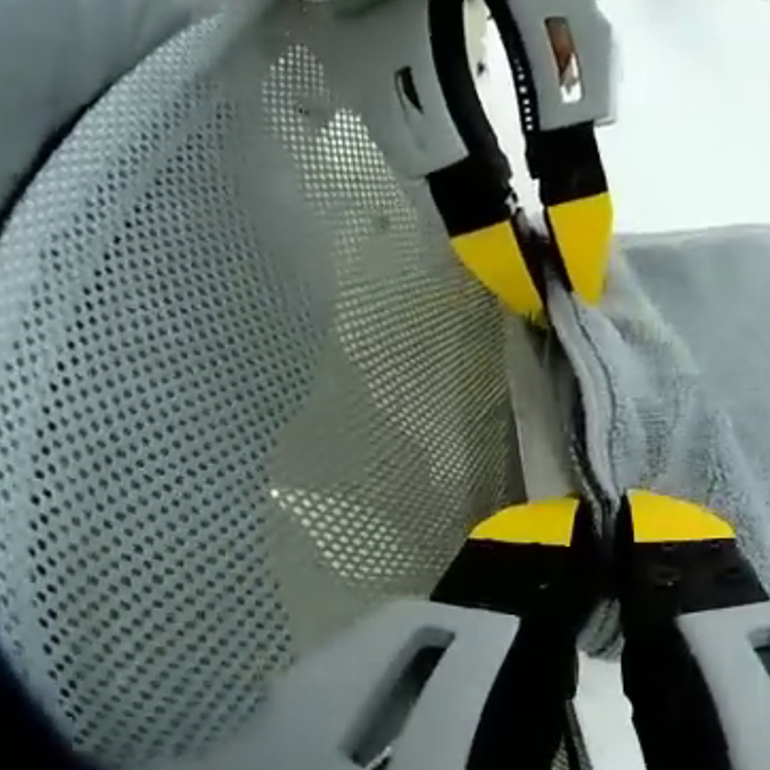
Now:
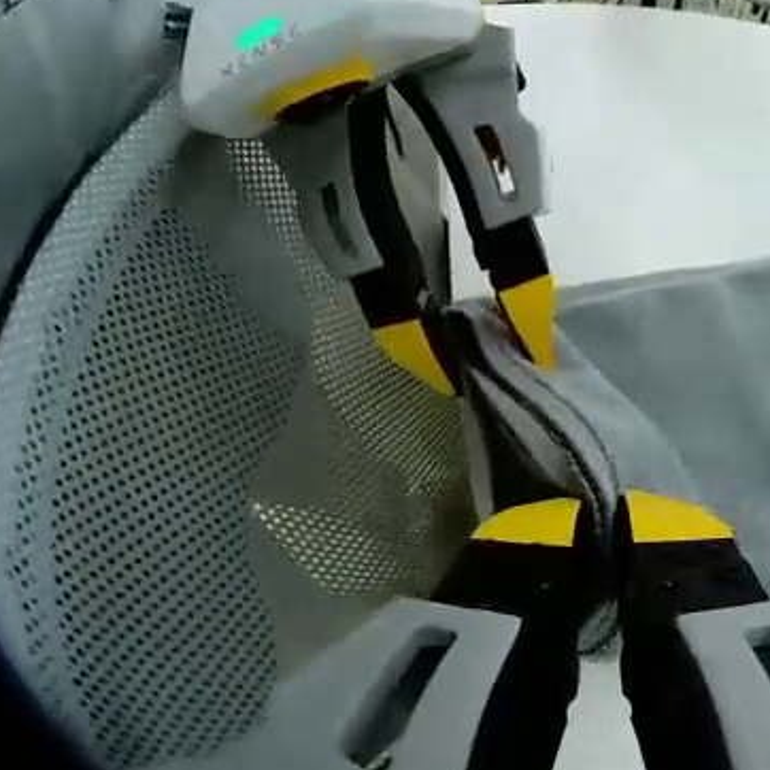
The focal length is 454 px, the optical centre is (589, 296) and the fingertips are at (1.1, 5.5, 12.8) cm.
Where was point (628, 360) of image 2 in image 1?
[687, 310]
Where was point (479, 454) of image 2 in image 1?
[538, 399]
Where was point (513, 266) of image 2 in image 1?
[568, 179]
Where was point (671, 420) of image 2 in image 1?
[731, 373]
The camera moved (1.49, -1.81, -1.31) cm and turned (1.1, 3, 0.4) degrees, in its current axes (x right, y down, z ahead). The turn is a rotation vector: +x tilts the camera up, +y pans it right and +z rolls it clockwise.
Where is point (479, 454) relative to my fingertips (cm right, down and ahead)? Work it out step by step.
In image 1: (538, 399)
Lens distortion: too large to triangulate
Estimated depth ≈ 17.3 cm
Right of the camera ≈ -4.5 cm
Down from the camera ≈ 6.4 cm
From the fingertips = (right, down, depth) − fingertips = (-4.5, 6.4, 17.3) − (1.1, 5.5, 12.8) = (-5.6, 0.9, 4.5) cm
Between the fingers? no
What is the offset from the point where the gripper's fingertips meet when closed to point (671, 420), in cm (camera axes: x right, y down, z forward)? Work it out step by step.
In image 1: (731, 373)
Lens distortion: too large to triangulate
Estimated depth ≈ 20.8 cm
Right of the camera ≈ 3.9 cm
Down from the camera ≈ 5.9 cm
From the fingertips = (right, down, depth) − fingertips = (3.9, 5.9, 20.8) − (1.1, 5.5, 12.8) = (2.8, 0.4, 8.0) cm
Between the fingers? no
